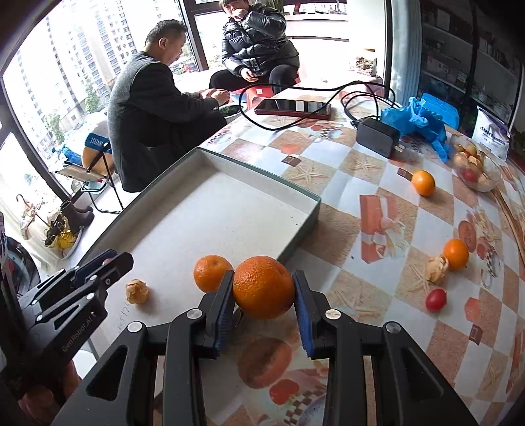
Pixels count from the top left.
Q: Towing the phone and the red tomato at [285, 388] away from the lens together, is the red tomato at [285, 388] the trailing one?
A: yes
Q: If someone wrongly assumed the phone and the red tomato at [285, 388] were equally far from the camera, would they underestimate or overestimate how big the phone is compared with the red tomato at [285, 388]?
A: underestimate
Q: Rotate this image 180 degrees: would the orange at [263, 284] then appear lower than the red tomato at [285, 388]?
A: yes
